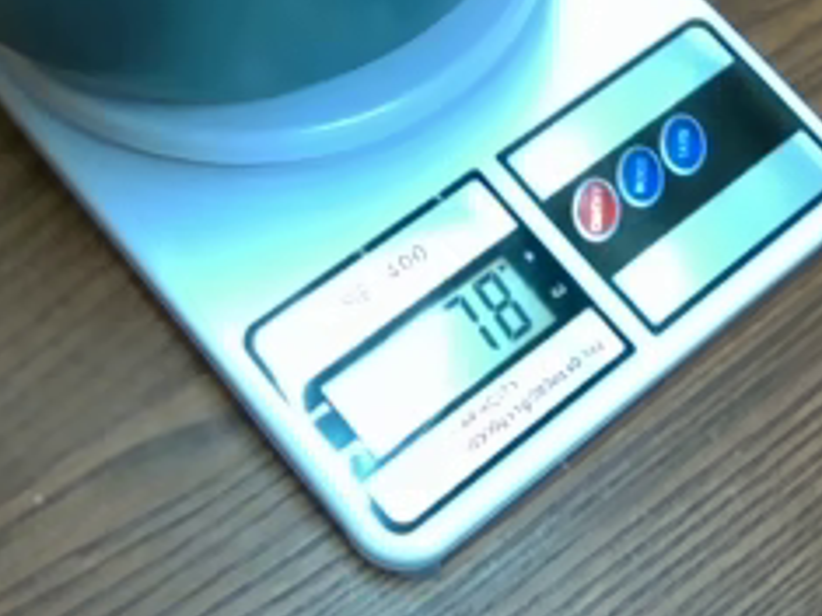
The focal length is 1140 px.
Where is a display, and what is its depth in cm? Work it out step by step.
Pixel: (484, 316)
Opposite edges: (348, 421), (530, 284)
Span in pixels = √((530 − 348)² + (421 − 284)²) = 228 px
Actual span ≈ 5.1 cm
Depth = focal length × actual span / span in pixels = 1140 × 5.1 / 228 = 25.5 cm
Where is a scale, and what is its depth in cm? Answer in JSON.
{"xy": [445, 243], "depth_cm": 25.4}
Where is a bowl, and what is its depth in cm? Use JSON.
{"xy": [197, 33], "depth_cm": 20.0}
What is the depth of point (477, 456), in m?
0.24
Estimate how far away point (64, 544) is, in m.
0.24
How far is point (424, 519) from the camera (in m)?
0.23
